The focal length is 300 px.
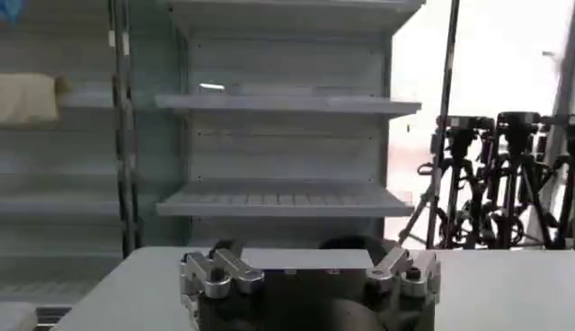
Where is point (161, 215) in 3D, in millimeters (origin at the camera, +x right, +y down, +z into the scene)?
(-439, 159, 1021)

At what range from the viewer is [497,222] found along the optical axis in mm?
1235

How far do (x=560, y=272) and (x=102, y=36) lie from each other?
166.8cm

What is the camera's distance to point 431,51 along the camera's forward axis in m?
1.52

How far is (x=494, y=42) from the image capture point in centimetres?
157.8

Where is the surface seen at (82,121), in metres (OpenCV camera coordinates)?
(-0.924, -0.212, 1.318)

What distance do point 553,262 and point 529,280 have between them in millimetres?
115

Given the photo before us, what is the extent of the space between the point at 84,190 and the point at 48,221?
1.315 feet

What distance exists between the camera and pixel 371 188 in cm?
129.3

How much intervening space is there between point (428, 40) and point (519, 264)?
4.352ft

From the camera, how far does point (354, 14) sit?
3.510 ft

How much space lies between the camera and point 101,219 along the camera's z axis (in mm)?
1344

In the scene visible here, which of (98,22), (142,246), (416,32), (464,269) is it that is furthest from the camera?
(416,32)

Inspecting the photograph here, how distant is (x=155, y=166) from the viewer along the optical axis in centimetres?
104.5

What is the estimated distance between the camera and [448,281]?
451 millimetres

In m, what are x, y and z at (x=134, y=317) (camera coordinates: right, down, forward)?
(-0.187, 0.179, 0.356)

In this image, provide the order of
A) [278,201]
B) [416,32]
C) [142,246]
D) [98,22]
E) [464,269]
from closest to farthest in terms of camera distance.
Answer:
[464,269] → [142,246] → [278,201] → [98,22] → [416,32]

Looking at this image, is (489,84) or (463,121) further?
(489,84)

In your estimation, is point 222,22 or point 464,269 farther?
point 222,22

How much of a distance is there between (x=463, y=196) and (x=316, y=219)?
636 millimetres

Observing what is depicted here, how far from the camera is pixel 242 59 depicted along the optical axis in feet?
4.36

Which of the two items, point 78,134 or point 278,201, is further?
point 78,134

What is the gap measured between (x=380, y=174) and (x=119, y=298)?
3.966 ft
